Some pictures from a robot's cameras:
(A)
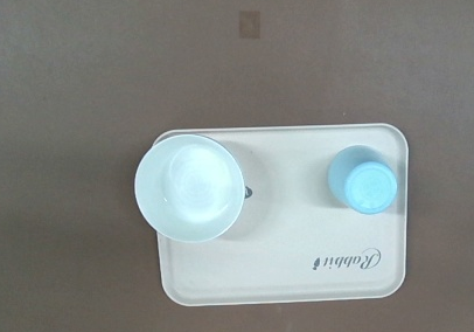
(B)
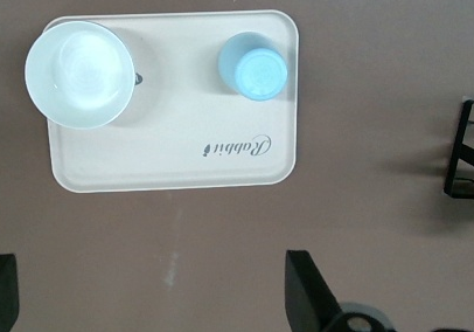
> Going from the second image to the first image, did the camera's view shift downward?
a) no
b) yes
a) no
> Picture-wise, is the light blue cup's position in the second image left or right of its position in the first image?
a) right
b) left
b) left
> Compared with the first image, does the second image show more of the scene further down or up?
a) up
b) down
b) down
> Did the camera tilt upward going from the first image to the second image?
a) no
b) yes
a) no
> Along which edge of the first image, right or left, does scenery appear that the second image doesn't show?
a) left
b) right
a) left
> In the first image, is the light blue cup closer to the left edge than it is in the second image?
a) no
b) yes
a) no
